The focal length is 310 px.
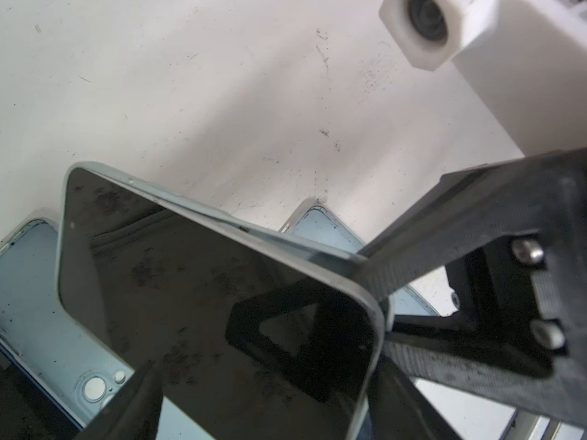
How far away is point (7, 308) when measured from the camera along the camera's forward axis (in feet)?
0.698

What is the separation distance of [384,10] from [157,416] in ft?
0.486

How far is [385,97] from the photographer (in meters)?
0.313

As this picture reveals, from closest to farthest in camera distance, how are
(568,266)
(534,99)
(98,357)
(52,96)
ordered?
(568,266), (534,99), (98,357), (52,96)

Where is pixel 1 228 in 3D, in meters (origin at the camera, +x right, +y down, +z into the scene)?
(-0.225, 0.007, 0.221)

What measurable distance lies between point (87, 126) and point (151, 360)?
217mm

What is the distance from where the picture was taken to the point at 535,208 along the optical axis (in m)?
0.084

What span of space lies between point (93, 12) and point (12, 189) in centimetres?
16.7

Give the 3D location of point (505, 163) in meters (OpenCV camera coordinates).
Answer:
(0.065, -0.017, 0.101)

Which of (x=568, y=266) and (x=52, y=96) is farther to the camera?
(x=52, y=96)

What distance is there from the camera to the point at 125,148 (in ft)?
0.821

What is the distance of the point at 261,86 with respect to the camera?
0.286 m

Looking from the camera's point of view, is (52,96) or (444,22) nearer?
(444,22)

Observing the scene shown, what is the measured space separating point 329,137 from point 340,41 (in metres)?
0.101

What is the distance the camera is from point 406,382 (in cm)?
8.5

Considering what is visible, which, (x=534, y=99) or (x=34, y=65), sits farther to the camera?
(x=34, y=65)

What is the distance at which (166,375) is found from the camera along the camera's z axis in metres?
0.115

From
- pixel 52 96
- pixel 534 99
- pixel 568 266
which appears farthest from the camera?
pixel 52 96

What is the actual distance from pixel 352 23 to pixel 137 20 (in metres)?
0.215

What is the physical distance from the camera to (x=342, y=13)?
32.0 cm

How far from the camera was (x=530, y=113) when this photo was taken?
0.110 m

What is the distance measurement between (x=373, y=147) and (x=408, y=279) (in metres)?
0.225

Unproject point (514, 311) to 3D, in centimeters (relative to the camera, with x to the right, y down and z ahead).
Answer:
(6.4, 2.5, 9.9)
